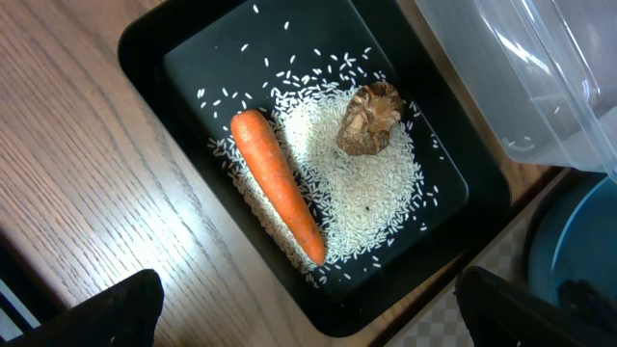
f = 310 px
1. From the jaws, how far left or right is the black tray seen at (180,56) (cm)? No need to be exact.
10 left
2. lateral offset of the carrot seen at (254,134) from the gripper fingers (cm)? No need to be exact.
4 left
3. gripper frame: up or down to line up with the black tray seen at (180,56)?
up
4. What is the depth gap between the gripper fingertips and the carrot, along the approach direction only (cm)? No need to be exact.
15
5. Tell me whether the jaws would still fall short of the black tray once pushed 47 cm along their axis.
No.
